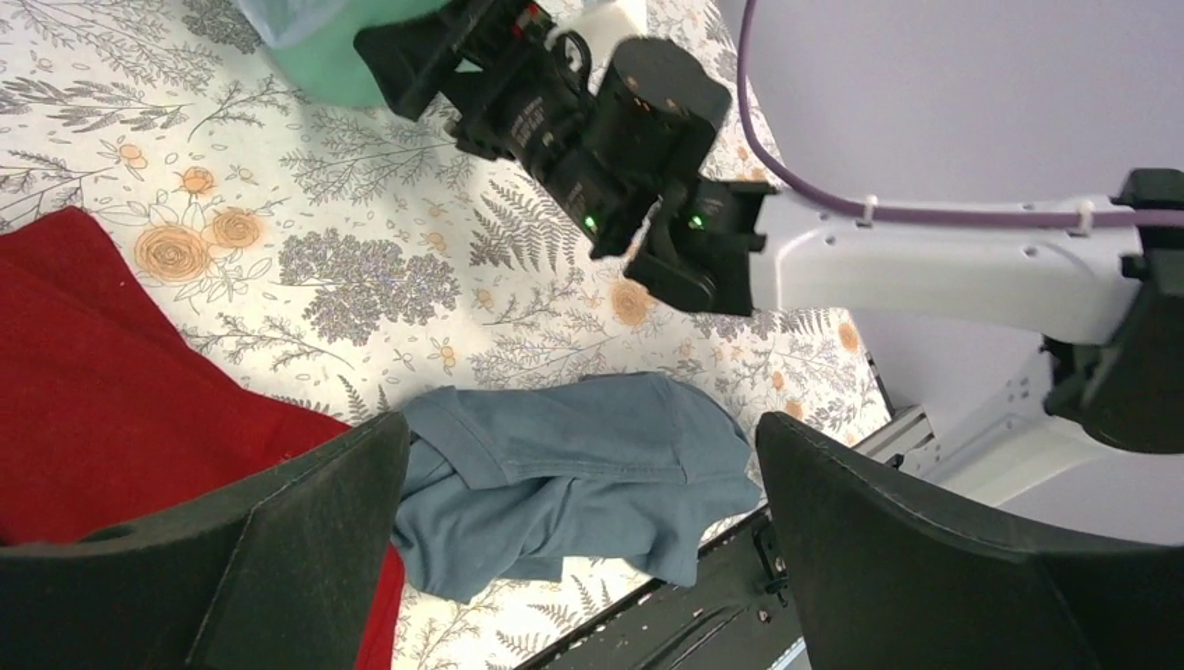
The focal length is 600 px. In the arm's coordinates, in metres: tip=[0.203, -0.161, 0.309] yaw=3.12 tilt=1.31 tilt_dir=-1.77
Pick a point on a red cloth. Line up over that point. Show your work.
Red cloth: at (133, 429)
Where the gripper would land: (326, 514)
Offset right in the picture: about -0.107 m
Offset up in the picture: about 0.031 m
Picture right, in the arm's axes = (cos(yaw), sin(yaw)) = (cos(3.12), sin(3.12)) = (-1.000, 0.022)
Picture up, in the arm's axes = (-sin(yaw), cos(yaw)) = (-0.022, -1.000)
Move = offset right * picture right + offset up * picture up = -0.107 * (-1.000, 0.022) + 0.031 * (-0.022, -1.000) = (0.106, -0.033) m
New position = tip + move = (0.203, -0.161) + (0.106, -0.033) = (0.309, -0.194) m
Length of the move = sqrt(0.106^2 + (-0.033)^2) = 0.111 m
Lined up to begin with (within 0.02 m)? 0.111 >= 0.02, so no
